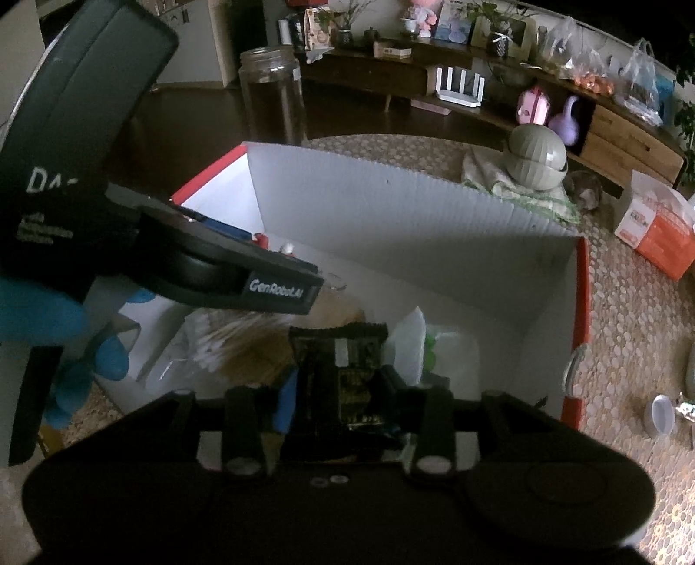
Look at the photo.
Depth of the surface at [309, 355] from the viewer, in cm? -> 15
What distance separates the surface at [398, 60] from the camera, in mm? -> 1366
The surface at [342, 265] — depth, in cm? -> 29
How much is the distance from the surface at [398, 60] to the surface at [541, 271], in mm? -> 1714
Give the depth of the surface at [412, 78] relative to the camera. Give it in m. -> 1.40
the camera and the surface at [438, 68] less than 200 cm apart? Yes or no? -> yes
